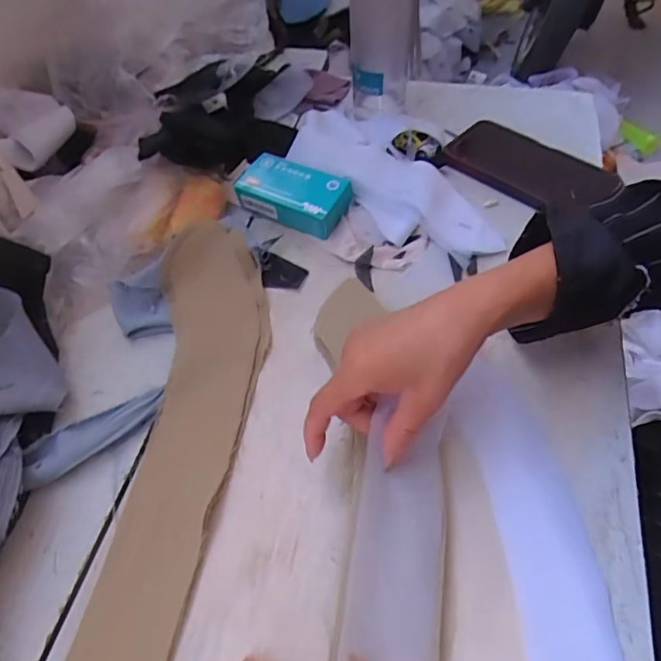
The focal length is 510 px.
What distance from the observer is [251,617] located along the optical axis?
30.6cm

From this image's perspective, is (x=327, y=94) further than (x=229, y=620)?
Yes

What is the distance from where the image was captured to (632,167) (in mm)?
1174

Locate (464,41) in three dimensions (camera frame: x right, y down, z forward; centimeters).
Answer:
(37.4, -81.0, 142.0)

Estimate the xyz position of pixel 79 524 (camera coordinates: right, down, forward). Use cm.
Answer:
(-16.9, 13.0, 34.1)

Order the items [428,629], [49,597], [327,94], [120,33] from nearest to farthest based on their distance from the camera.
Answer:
[428,629]
[49,597]
[120,33]
[327,94]

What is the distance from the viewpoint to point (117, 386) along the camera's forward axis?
0.405 metres

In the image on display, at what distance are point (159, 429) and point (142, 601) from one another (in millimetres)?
111

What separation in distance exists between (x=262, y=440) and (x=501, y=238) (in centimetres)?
28.6

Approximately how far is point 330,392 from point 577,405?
192mm

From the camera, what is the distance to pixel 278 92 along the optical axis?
0.622 metres

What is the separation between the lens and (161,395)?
387 millimetres

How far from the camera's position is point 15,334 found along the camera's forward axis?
379 millimetres

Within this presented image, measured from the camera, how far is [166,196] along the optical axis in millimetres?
461

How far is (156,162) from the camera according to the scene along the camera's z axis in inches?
18.48

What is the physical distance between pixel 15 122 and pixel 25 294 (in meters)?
0.288

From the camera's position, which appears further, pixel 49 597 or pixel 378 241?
pixel 378 241

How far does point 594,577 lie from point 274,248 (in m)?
0.353

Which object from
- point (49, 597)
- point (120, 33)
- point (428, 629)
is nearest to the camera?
point (428, 629)

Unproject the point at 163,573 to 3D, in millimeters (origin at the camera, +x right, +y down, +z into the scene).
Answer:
(-104, 152, 317)

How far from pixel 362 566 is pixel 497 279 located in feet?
0.626

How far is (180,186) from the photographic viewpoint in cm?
47.7

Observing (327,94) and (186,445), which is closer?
(186,445)
